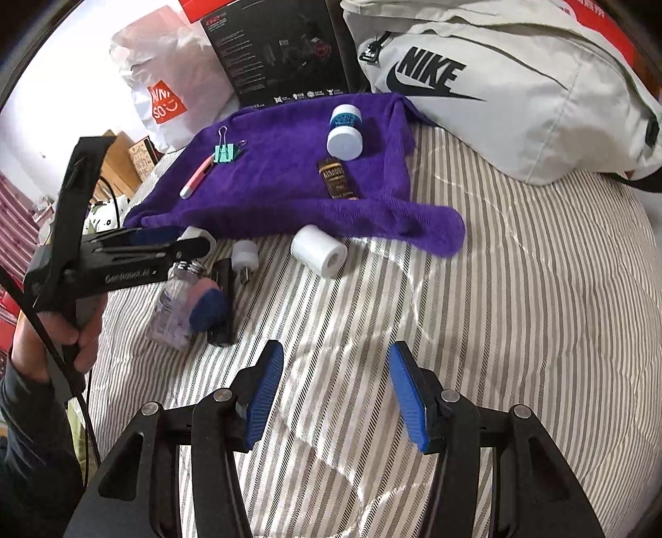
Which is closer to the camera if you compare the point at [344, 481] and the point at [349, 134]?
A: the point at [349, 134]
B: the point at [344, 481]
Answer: B
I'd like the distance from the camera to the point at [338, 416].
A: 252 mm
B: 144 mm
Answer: B
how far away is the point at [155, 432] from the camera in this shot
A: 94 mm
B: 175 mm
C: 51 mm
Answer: C
